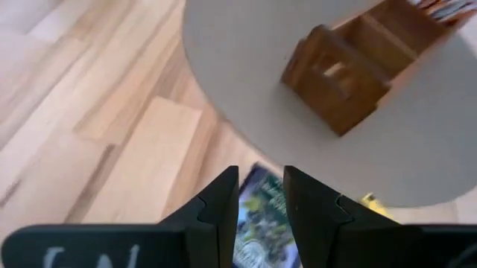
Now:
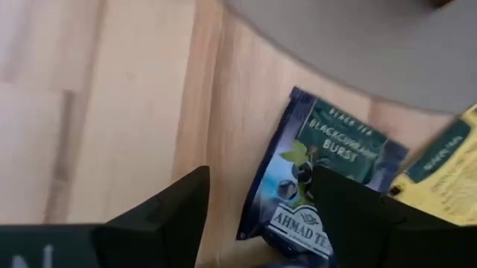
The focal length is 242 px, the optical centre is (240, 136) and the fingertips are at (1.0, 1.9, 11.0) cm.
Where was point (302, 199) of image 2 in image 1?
[251, 235]
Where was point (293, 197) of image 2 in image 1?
[245, 233]
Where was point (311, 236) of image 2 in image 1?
[254, 264]
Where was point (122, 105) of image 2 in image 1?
[143, 157]
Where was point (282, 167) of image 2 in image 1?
[241, 210]
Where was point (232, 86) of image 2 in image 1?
[216, 158]
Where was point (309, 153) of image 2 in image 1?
[261, 205]
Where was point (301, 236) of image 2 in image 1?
[246, 264]
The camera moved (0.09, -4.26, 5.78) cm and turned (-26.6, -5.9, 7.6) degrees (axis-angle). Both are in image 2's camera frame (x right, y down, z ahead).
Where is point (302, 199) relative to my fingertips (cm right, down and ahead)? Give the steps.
Same point in image 1: (251, 235)
Lens distortion: small
With the camera's turn undone = (251, 235) rotated by (26.6, 5.9, -7.6) degrees = (280, 114)
Shift in y = 114 - 199 = -85 px
Pixels from centre = 114 - 136 = -22 px
Depth = (focal length * move down - pixels from centre * move ahead) / shift = (242 * (-4.26) - (-22) * 5.78) / (-85) = (-1030.92 - (-127.16)) / (-85) = -903.76 / (-85) = 10.6 cm
Right of the camera = (x - centre x) * depth / focal length = (302 - 240) * 10.6 / 242 = 2.7 cm
Down from the camera = (y - centre y) * depth / focal length = (199 - 136) * 10.6 / 242 = 2.8 cm
Offset = (right, down, depth) - fingertips = (2.7, 2.8, 10.6) - (1.0, 1.9, 11.0) = (1.7, 0.9, -0.4) cm
If I closed now, would that point be between the fingertips? yes
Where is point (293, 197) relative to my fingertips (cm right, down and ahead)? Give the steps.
Same point in image 1: (245, 233)
Lens distortion: small
With the camera's turn undone = (245, 233) rotated by (26.6, 5.9, -7.6) degrees = (274, 113)
Shift in y = 113 - 197 = -84 px
Pixels from centre = 113 - 136 = -23 px
Depth = (focal length * move down - pixels from centre * move ahead) / shift = (242 * (-4.26) - (-23) * 5.78) / (-84) = (-1030.92 - (-132.94)) / (-84) = -897.98 / (-84) = 10.7 cm
Right of the camera = (x - centre x) * depth / focal length = (293 - 240) * 10.7 / 242 = 2.3 cm
Down from the camera = (y - centre y) * depth / focal length = (197 - 136) * 10.7 / 242 = 2.7 cm
Offset = (right, down, depth) - fingertips = (2.3, 2.7, 10.7) - (1.0, 1.9, 11.0) = (1.3, 0.8, -0.3) cm
If I closed now, would that point be between the fingertips? yes
